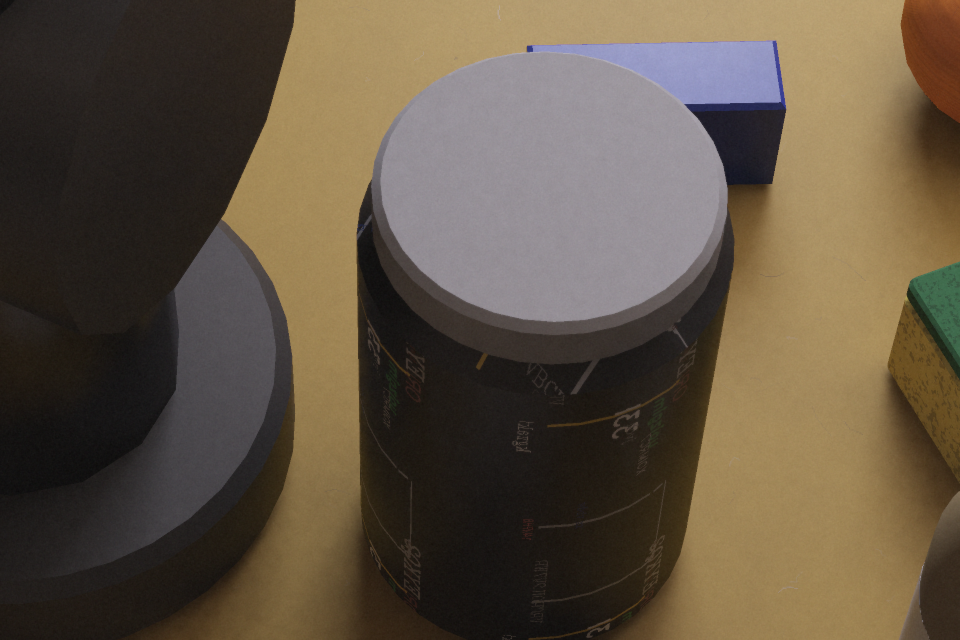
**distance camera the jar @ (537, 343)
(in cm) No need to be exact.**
57 cm

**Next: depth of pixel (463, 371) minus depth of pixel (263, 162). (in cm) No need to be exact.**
-19 cm

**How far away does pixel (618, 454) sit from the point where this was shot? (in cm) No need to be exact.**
61 cm

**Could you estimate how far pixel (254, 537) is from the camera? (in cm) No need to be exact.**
69 cm

